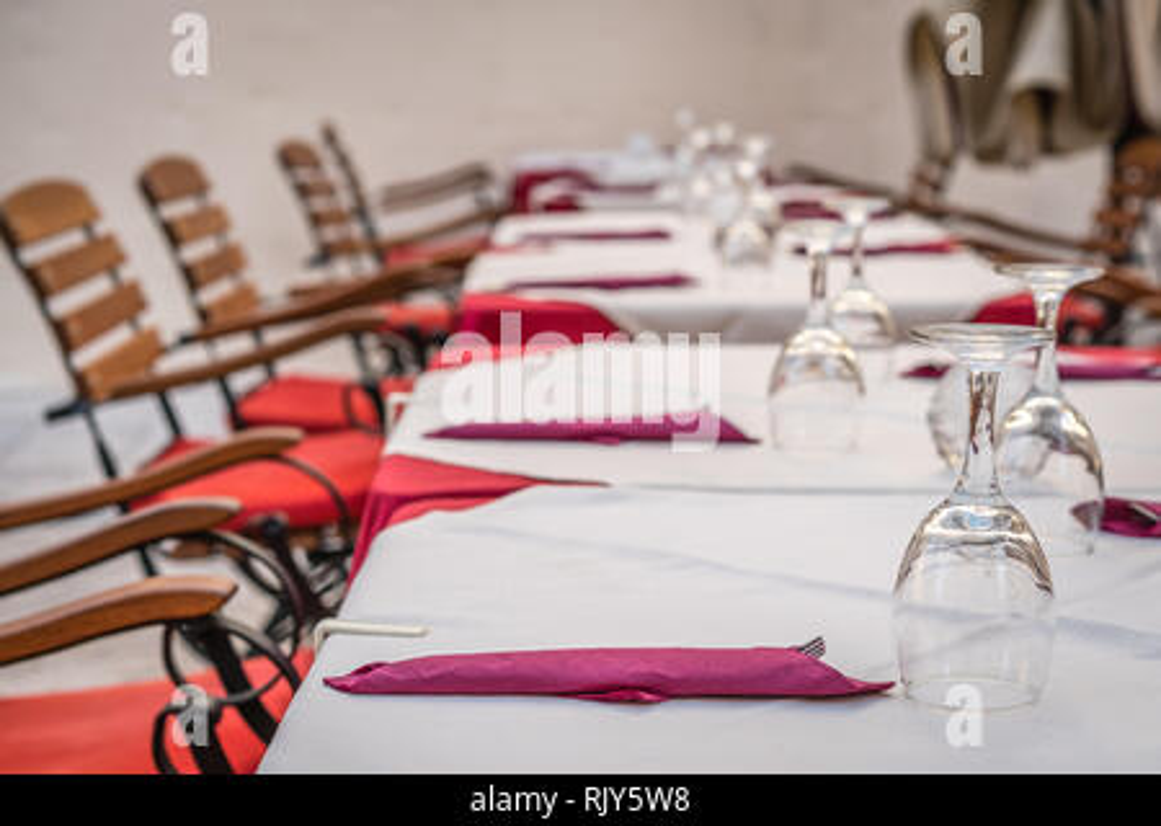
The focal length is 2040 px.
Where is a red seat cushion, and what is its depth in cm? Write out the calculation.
Position in the image: (287, 481)
Edge pixels: (135, 502), (377, 465)
Apparent size = √((377 − 135)² + (502 − 465)²) = 245 px
Physical size ≈ 27.6 cm
Distance = focal length × physical size / apparent size = 2040 × 27.6 / 245 = 229.8 cm
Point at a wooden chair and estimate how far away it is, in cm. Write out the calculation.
Position in the image: (256, 316)
Edge pixels: (140, 174), (370, 429)
Apparent size = √((370 − 140)² + (429 − 174)²) = 343 px
Physical size ≈ 49.0 cm
Distance = focal length × physical size / apparent size = 2040 × 49.0 / 343 = 291.4 cm
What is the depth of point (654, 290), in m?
2.473
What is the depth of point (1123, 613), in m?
1.412
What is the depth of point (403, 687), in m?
1.333
